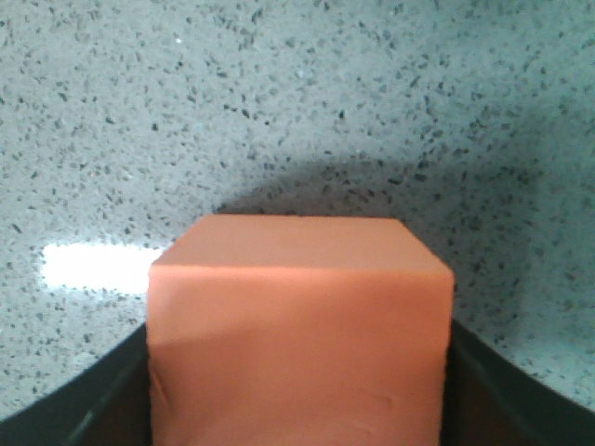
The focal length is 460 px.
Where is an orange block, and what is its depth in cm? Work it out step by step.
Position in the image: (298, 330)
Opposite edges: (148, 330), (449, 330)
Apparent size = 449 − 148 = 301 px
True size ≈ 6.0 cm
Distance from the camera = focal length × true size ÷ apparent size = 460 × 6.0 ÷ 301 = 9.2 cm
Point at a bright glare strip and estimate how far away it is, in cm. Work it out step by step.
Position in the image: (77, 265)
Opposite edges: (99, 289), (102, 246)
Apparent size = √((102 − 99)² + (289 − 246)²) = 43 px
True size ≈ 1.5 cm
Distance from the camera = focal length × true size ÷ apparent size = 460 × 1.5 ÷ 43 = 16.0 cm
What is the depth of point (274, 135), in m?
0.147
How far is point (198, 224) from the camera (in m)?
0.131
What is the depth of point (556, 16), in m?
0.138
